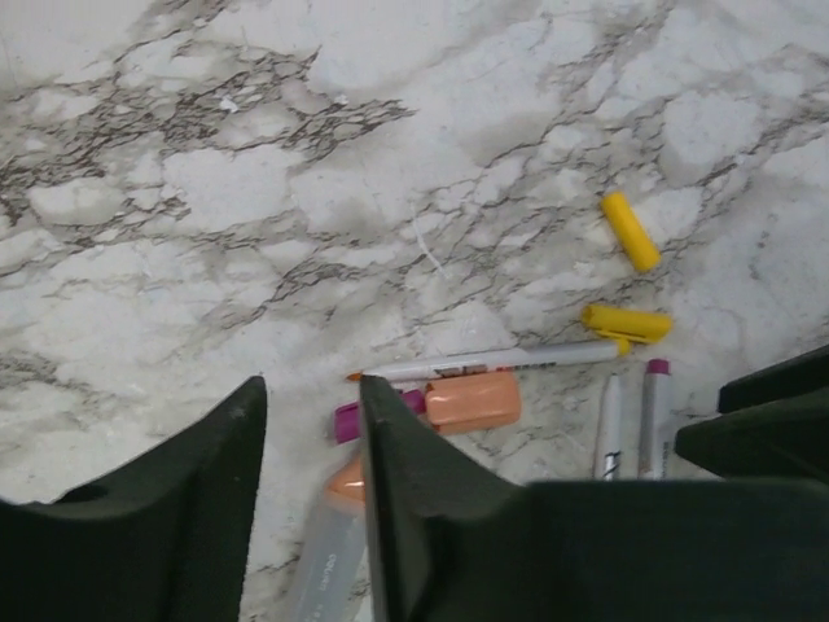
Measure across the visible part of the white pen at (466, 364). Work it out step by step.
Real size ≈ 13.4 cm
Opposite edges: (347, 377), (628, 347)
Size in the image = √((628 − 347)² + (377 − 347)²) = 283 px
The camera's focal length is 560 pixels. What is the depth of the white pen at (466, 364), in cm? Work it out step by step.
Distance = focal length × real size ÷ size in the image = 560 × 13.4 ÷ 283 = 26.5 cm
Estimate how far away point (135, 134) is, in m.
0.259
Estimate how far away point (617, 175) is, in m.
0.294
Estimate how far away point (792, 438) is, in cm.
18.3
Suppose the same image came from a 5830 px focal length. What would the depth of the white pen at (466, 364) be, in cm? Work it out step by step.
Distance = focal length × real size ÷ size in the image = 5830 × 13.4 ÷ 283 = 276.0 cm
